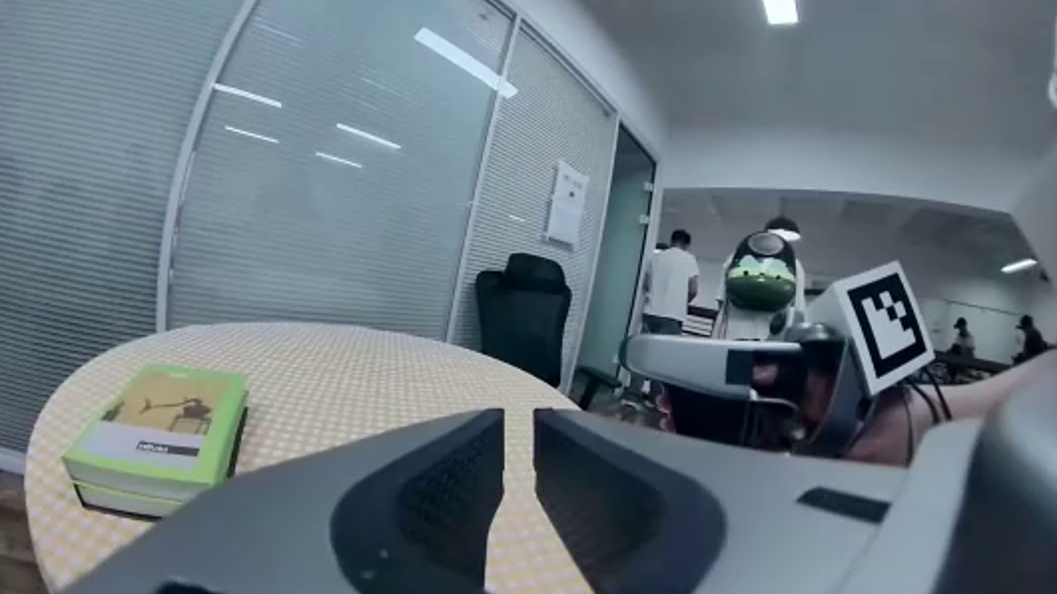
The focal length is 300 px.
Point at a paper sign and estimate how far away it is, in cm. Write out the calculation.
Pixel: (565, 206)
Endpoints: (561, 242), (573, 167)
Size in pixels = √((573 - 561)² + (242 - 167)²) = 76 px
Physical size ≈ 47.1 cm
Distance = focal length × physical size / size in pixels = 300 × 47.1 / 76 = 185.9 cm
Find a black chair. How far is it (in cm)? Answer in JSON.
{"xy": [523, 317], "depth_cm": 140.3}
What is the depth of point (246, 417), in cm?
33.6
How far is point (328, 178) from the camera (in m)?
0.933
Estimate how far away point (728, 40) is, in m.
1.864
